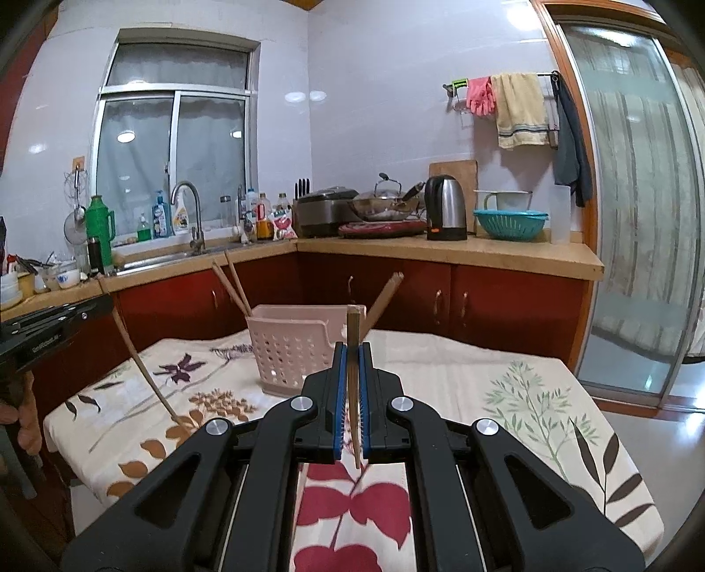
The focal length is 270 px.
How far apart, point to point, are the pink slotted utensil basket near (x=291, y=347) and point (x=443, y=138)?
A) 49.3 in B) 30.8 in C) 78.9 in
A
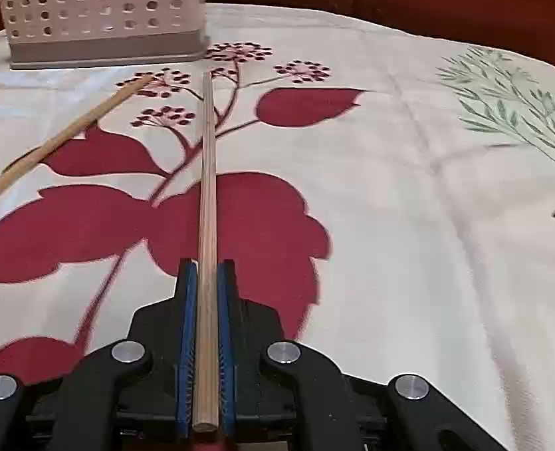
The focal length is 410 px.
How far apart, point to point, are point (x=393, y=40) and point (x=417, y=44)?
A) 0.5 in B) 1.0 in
B
